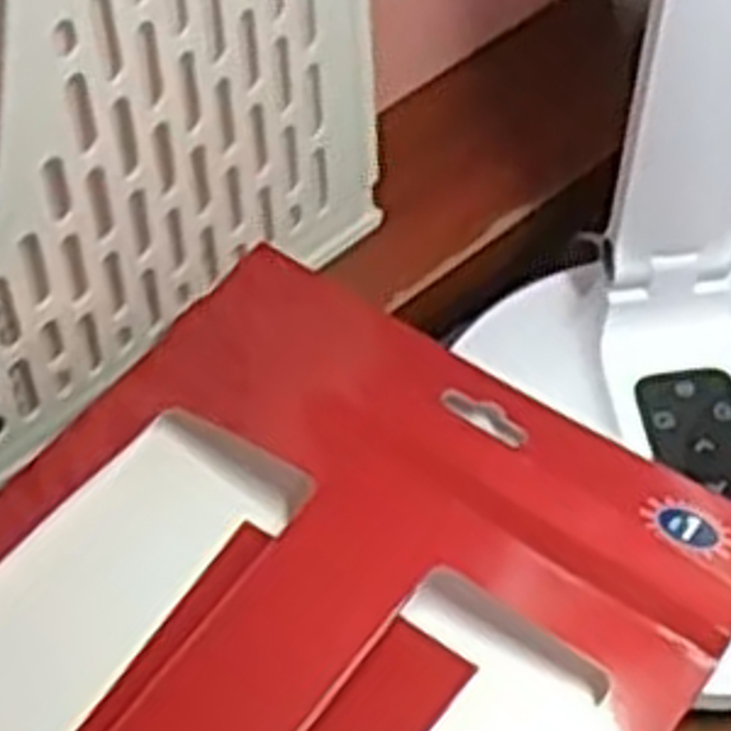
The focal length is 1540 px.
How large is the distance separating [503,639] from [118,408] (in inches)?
5.28

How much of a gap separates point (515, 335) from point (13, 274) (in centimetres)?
16.1

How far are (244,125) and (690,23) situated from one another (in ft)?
0.453

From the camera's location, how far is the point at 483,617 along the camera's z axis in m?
0.410

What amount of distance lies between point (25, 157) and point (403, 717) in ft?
0.569

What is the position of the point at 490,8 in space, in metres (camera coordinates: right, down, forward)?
(0.049, -0.135, 0.609)

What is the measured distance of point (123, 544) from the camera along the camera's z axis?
439 millimetres

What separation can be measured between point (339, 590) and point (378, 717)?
35 mm

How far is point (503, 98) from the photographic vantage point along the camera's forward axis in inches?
23.56

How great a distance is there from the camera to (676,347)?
47.6cm

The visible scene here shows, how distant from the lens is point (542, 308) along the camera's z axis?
50.5 centimetres

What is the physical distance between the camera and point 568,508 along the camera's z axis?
0.431 m

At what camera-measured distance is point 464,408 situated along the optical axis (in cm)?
46.9

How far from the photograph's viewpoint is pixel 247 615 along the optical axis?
0.408m

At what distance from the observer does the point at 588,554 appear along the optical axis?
0.419m

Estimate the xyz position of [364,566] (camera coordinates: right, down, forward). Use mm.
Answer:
(0, 54, 412)

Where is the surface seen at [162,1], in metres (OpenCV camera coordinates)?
(-0.051, -0.092, 0.414)
